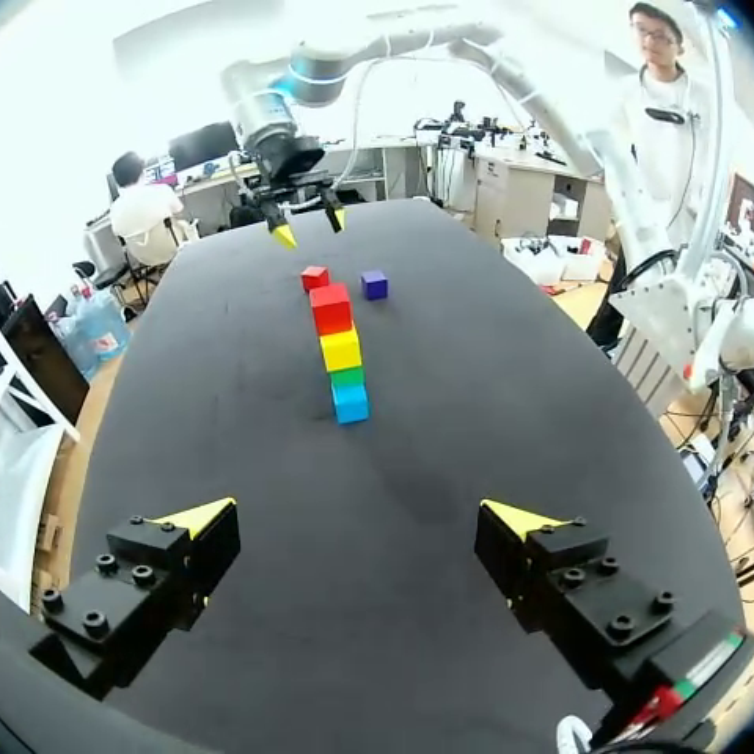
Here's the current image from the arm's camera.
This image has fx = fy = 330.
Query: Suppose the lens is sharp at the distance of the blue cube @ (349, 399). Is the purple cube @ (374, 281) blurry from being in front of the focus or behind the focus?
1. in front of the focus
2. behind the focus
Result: 2
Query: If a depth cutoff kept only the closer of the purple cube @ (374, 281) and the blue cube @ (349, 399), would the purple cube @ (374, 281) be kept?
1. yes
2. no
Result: 2
